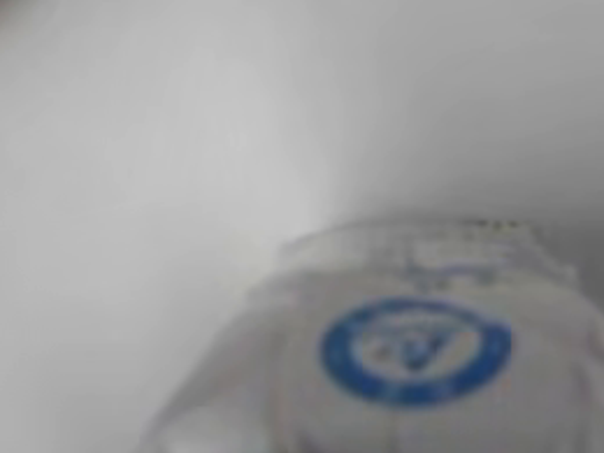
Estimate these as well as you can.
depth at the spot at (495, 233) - 160 millimetres
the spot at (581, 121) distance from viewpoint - 165 millimetres
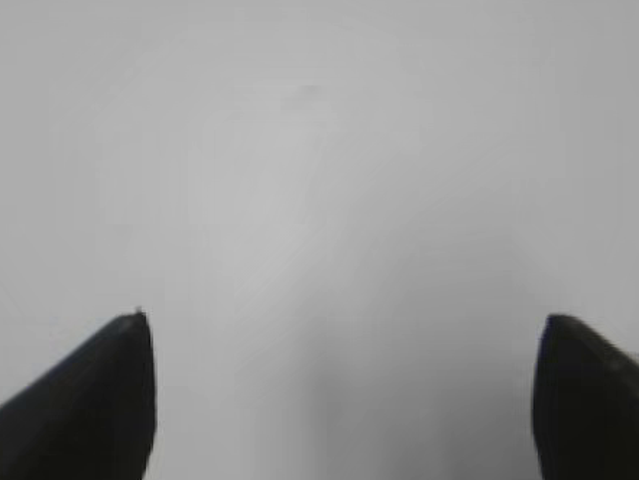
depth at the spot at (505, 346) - 284 millimetres
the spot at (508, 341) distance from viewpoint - 284 millimetres
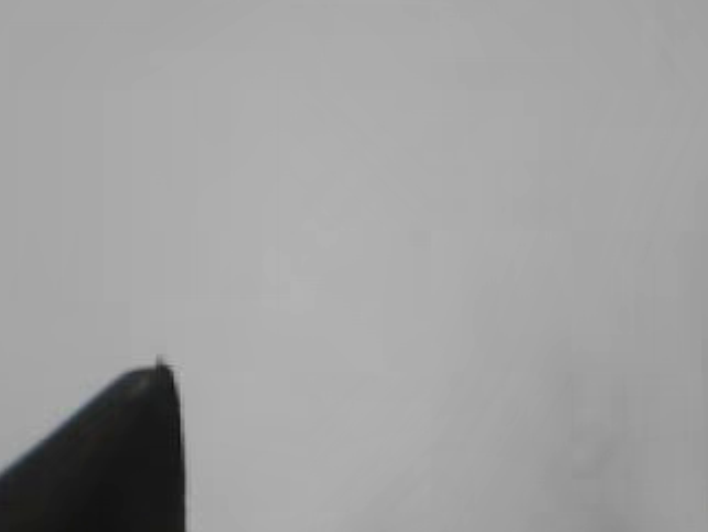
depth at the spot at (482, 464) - 310 millimetres
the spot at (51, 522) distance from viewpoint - 90 millimetres
